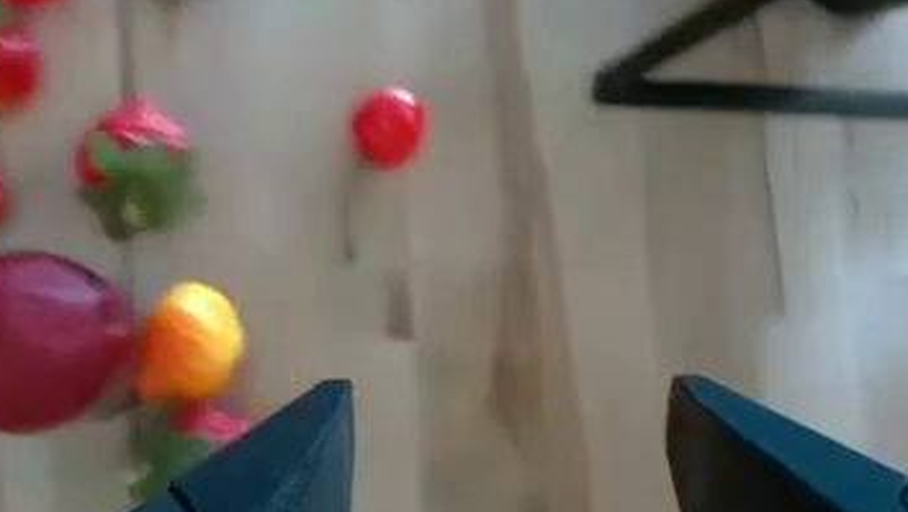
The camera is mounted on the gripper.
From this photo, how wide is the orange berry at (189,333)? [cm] 2.6 cm
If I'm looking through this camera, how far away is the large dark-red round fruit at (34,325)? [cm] 20.2 cm
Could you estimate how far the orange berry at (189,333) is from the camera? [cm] 22.5 cm
